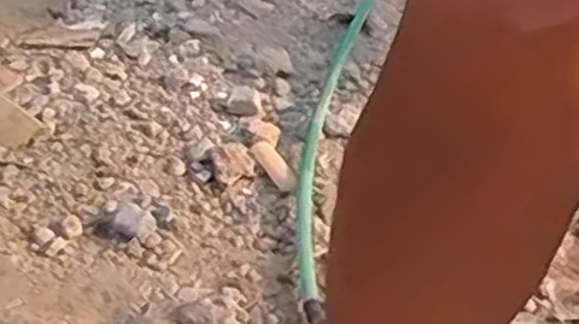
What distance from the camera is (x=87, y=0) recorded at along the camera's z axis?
1385mm

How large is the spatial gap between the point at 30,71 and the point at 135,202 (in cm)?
35.1

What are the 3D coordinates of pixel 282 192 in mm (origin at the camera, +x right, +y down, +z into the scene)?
(-9, 38, 1034)

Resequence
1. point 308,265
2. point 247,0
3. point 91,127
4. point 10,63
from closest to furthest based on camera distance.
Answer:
1. point 308,265
2. point 91,127
3. point 10,63
4. point 247,0

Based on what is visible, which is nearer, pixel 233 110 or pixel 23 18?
pixel 233 110

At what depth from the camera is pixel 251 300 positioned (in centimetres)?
88.2

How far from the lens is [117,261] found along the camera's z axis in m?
0.931

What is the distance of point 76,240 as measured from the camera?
0.962 metres

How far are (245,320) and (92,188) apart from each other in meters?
0.298

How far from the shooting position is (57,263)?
0.927 metres

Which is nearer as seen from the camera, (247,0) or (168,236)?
(168,236)

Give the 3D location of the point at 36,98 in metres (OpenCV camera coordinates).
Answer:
(-0.366, -0.093, 1.173)

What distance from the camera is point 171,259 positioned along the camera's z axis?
936 mm

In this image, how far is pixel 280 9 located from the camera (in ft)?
4.531

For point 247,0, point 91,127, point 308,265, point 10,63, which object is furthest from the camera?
point 247,0

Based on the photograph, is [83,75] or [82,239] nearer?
[82,239]

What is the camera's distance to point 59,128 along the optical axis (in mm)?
1120

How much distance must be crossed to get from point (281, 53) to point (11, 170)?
447 mm

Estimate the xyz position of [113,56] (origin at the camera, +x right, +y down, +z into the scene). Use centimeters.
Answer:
(-27.2, -16.4, 126.1)

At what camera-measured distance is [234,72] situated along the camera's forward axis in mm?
1228

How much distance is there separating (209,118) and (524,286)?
2.646ft

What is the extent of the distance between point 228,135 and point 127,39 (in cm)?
30.1

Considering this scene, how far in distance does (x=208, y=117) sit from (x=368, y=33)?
32.0cm
